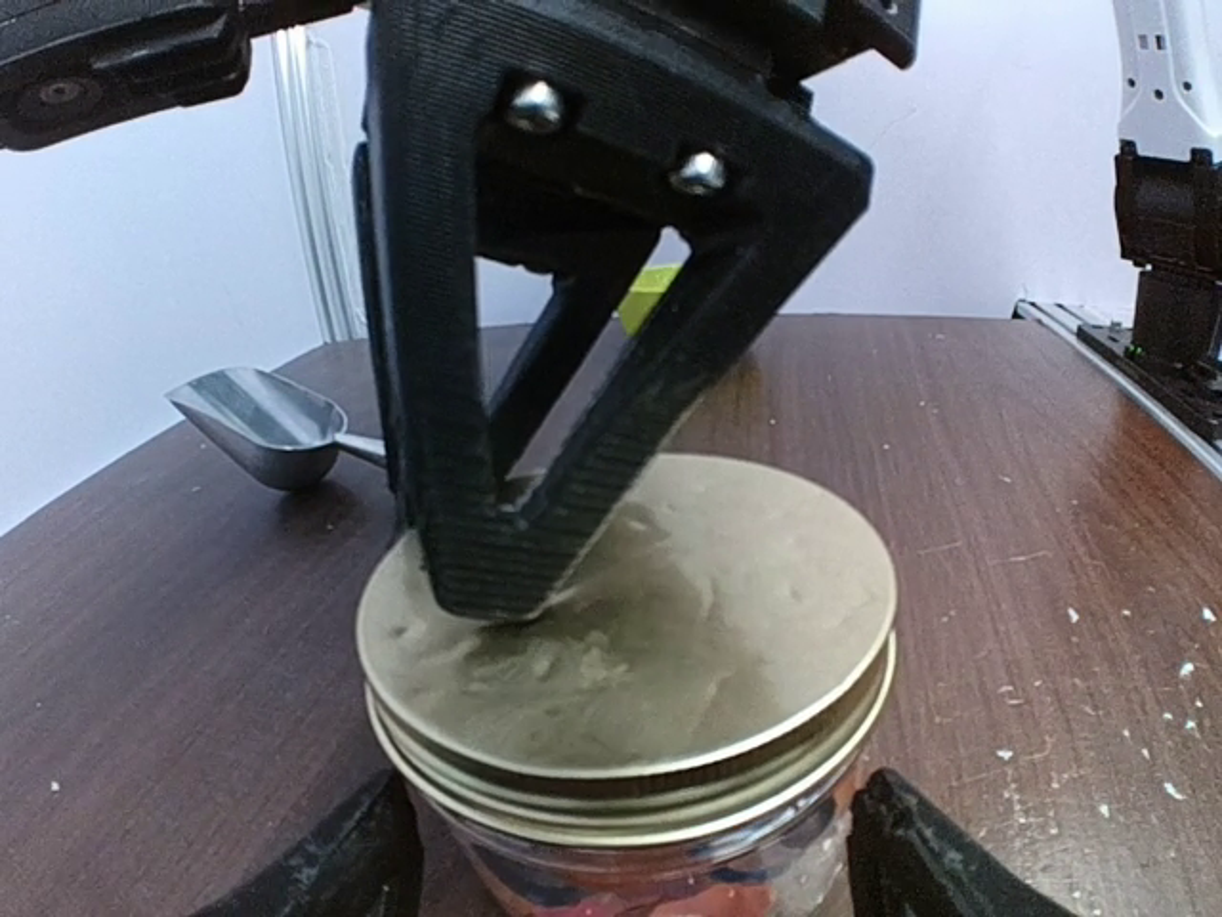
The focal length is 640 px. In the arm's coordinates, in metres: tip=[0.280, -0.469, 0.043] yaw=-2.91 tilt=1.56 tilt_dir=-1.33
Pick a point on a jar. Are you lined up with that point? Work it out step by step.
Jar: at (642, 749)
Spot straight below the gripper: (633, 810)
Error right in the picture ≈ 0.006 m
Error up in the picture ≈ -0.019 m (as if seen from straight overhead; perspective puts the point's pixel above the landing spot)
Picture right, in the arm's axes = (cos(yaw), sin(yaw)) = (cos(-2.91), sin(-2.91)) = (-0.973, -0.230)
Picture up, in the arm's axes = (-sin(yaw), cos(yaw)) = (0.230, -0.973)
Move = error right × picture right + error up × picture up = 0.006 × (-0.973, -0.230) + (-0.019) × (0.230, -0.973) = (-0.010, 0.017) m
Target = tip + move = (0.280, -0.469) + (-0.010, 0.017) = (0.270, -0.452) m
Length of the move = √((-0.010)² + 0.017²) = 0.01972 m
Lined up (within 0.02 m)? 0.01972 < 0.02, so yes
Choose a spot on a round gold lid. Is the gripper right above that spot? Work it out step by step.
Round gold lid: at (728, 610)
Spot straight below the gripper: (633, 810)
Error right in the picture ≈ 0.017 m
Error up in the picture ≈ 0.002 m
Picture right, in the arm's axes = (cos(yaw), sin(yaw)) = (cos(-2.91), sin(-2.91)) = (-0.973, -0.230)
Picture up, in the arm's axes = (-sin(yaw), cos(yaw)) = (0.230, -0.973)
Move = error right × picture right + error up × picture up = 0.017 × (-0.973, -0.230) + 0.002 × (0.230, -0.973) = (-0.016, -0.006) m
Target = tip + move = (0.280, -0.469) + (-0.016, -0.006) = (0.264, -0.475) m
Length of the move = √((-0.016)² + (-0.006)²) = 0.017 m
Lined up (within 0.02 m)? 0.017 < 0.02, so yes
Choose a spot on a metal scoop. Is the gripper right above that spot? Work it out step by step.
Metal scoop: at (277, 428)
Spot straight below the gripper: (633, 810)
Error right in the picture ≈ -0.189 m
Error up in the picture ≈ 0.222 m
Picture right, in the arm's axes = (cos(yaw), sin(yaw)) = (cos(-2.91), sin(-2.91)) = (-0.973, -0.230)
Picture up, in the arm's axes = (-sin(yaw), cos(yaw)) = (0.230, -0.973)
Move = error right × picture right + error up × picture up = -0.189 × (-0.973, -0.230) + 0.222 × (0.230, -0.973) = (0.235, -0.173) m
Target = tip + move = (0.280, -0.469) + (0.235, -0.173) = (0.515, -0.642) m
Length of the move = √(0.235² + (-0.173)²) = 0.292 m
Lined up (within 0.02 m)? 0.292 ≥ 0.02, so no
